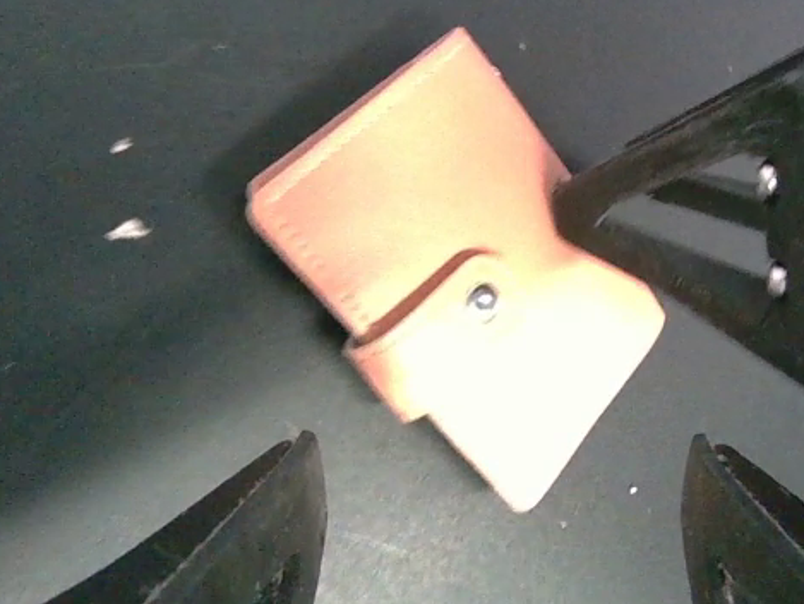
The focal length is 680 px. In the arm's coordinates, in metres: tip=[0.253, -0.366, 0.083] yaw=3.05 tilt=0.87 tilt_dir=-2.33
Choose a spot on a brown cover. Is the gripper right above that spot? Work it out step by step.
Brown cover: pixel (414, 205)
Where the gripper would land: (313, 439)
Offset right in the image: about 0.014 m
Offset up in the image: about 0.055 m
Image right, in the arm's axes = (cos(yaw), sin(yaw)) = (cos(3.05), sin(3.05)) = (-0.996, 0.091)
Image up, in the arm's axes = (-sin(yaw), cos(yaw)) = (-0.091, -0.996)
Move = offset right * image right + offset up * image up = 0.014 * (-0.996, 0.091) + 0.055 * (-0.091, -0.996) = (-0.019, -0.054) m
Target = tip + move = (0.253, -0.366) + (-0.019, -0.054) = (0.234, -0.420) m
Distance to move = sqrt((-0.019)^2 + (-0.054)^2) = 0.057 m
Lined up (within 0.02 m)? 0.057 >= 0.02, so no
